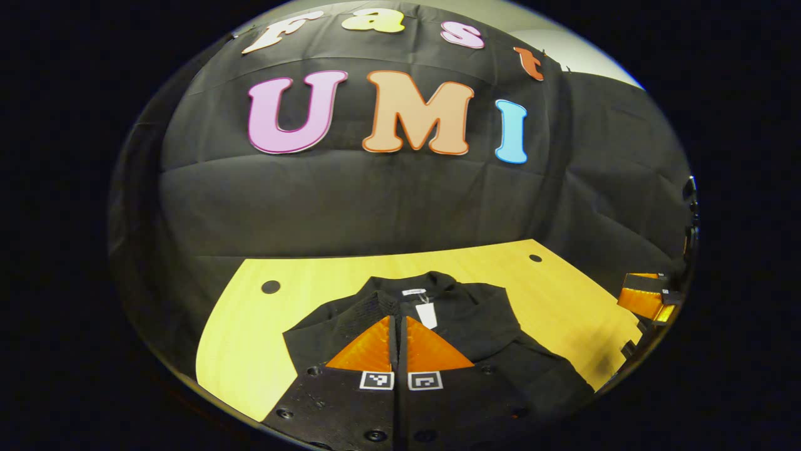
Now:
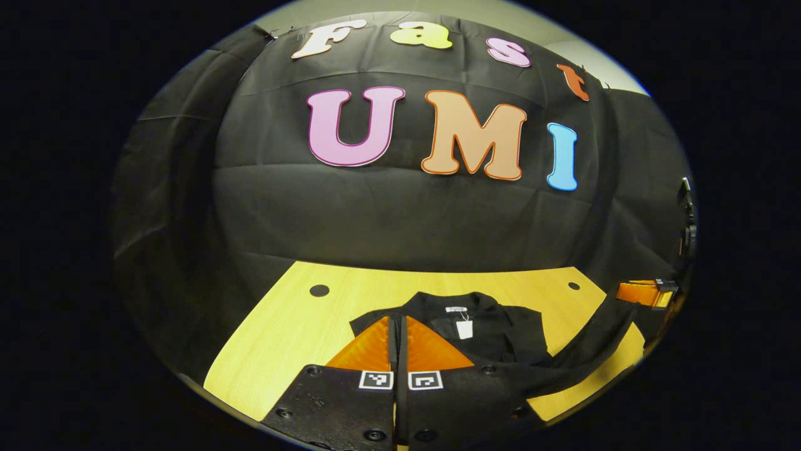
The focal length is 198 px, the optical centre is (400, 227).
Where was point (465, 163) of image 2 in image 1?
[408, 139]
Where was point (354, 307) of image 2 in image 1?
[308, 300]
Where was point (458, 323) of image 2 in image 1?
[418, 307]
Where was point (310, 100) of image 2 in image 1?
[252, 91]
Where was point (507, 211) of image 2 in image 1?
[456, 187]
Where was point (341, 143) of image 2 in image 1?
[281, 130]
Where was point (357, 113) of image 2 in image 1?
[297, 98]
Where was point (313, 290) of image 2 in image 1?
[264, 287]
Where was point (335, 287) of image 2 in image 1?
[286, 281]
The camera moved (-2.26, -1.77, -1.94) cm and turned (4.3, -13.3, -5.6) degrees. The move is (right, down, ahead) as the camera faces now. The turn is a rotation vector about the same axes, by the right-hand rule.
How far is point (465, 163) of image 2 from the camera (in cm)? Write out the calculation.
In image 1: (408, 139)
Lens distortion: too large to triangulate
Depth by eye ≈ 51.6 cm
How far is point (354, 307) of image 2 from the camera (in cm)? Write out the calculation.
In image 1: (308, 300)
Lens distortion: too large to triangulate
Depth by eye ≈ 40.2 cm
